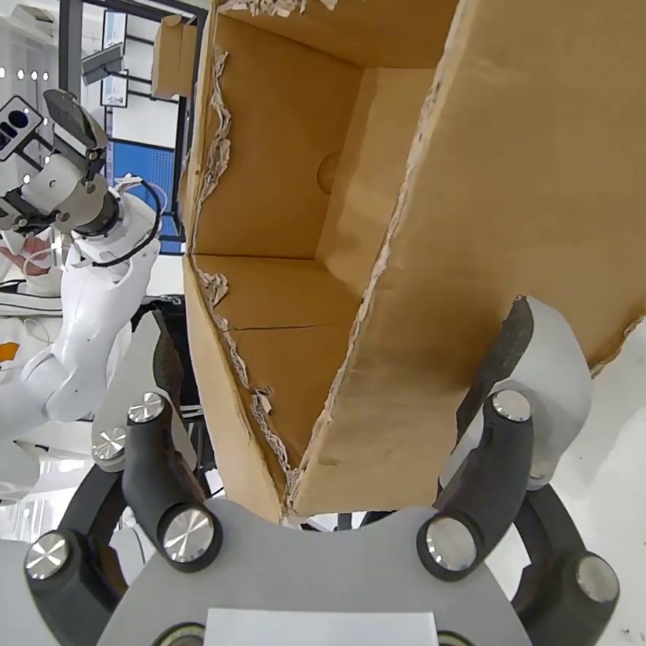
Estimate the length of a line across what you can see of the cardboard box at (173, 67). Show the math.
True size ≈ 22.6 cm
Endpoints: (171, 96), (177, 15)
Size in the image = sqrt((177 - 171)^2 + (96 - 15)^2) = 81 px
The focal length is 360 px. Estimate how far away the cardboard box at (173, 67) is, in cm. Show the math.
Distance from the camera = focal length * true size / size in the image = 360 * 22.6 / 81 = 100.4 cm
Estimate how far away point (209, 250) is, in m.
0.39
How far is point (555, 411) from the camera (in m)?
0.07
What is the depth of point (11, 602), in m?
0.30
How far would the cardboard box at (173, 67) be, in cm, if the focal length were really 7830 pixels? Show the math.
Distance from the camera = focal length * true size / size in the image = 7830 * 22.6 / 81 = 2184.7 cm
